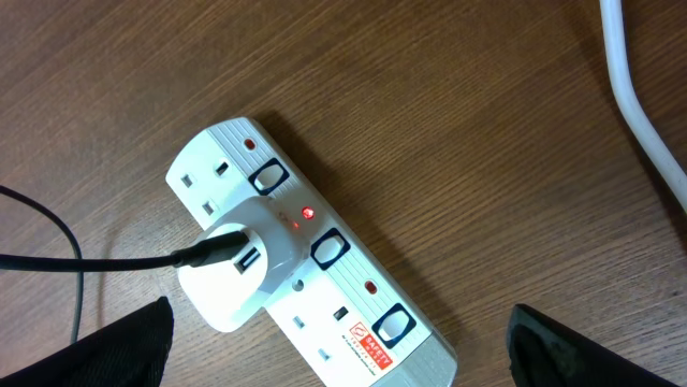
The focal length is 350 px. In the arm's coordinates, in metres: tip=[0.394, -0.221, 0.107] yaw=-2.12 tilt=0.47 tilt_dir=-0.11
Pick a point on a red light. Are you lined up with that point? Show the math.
Red light: at (308, 213)
Spot straight below the gripper: (382, 250)
Gap right in the picture ≈ -0.040 m
Gap up in the picture ≈ 0.022 m
Picture right, in the arm's axes = (cos(yaw), sin(yaw)) = (cos(-2.12), sin(-2.12)) = (-0.522, -0.853)
Picture up, in the arm's axes = (-sin(yaw), cos(yaw)) = (0.853, -0.522)
Move = gap right × picture right + gap up × picture up = -0.040 × (-0.522, -0.853) + 0.022 × (0.853, -0.522) = (0.040, 0.023) m
New position = tip + move = (0.394, -0.221) + (0.040, 0.023) = (0.434, -0.198) m
Distance to move = √(0.040² + 0.023²) = 0.046 m
Lined up (within 0.02 m)? 0.046 ≥ 0.02, so no
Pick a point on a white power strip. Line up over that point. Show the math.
White power strip: at (368, 342)
Spot straight below the gripper: (382, 250)
Gap right in the picture ≈ -0.005 m
Gap up in the picture ≈ -0.046 m
Picture right, in the arm's axes = (cos(yaw), sin(yaw)) = (cos(-2.12), sin(-2.12)) = (-0.522, -0.853)
Picture up, in the arm's axes = (-sin(yaw), cos(yaw)) = (0.853, -0.522)
Move = gap right × picture right + gap up × picture up = -0.005 × (-0.522, -0.853) + (-0.046) × (0.853, -0.522) = (-0.037, 0.028) m
New position = tip + move = (0.394, -0.221) + (-0.037, 0.028) = (0.357, -0.193) m
Distance to move = √((-0.037)² + 0.028²) = 0.046 m
Already lined up (within 0.02 m)? 0.046 ≥ 0.02, so no
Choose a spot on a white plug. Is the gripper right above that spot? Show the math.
White plug: at (230, 286)
Spot straight below the gripper: (382, 250)
Gap right in the picture ≈ -0.068 m
Gap up in the picture ≈ -0.011 m
Picture right, in the arm's axes = (cos(yaw), sin(yaw)) = (cos(-2.12), sin(-2.12)) = (-0.522, -0.853)
Picture up, in the arm's axes = (-sin(yaw), cos(yaw)) = (0.853, -0.522)
Move = gap right × picture right + gap up × picture up = -0.068 × (-0.522, -0.853) + (-0.011) × (0.853, -0.522) = (0.026, 0.064) m
New position = tip + move = (0.394, -0.221) + (0.026, 0.064) = (0.420, -0.157) m
Distance to move = √(0.026² + 0.064²) = 0.069 m
Lined up (within 0.02 m)? 0.069 ≥ 0.02, so no
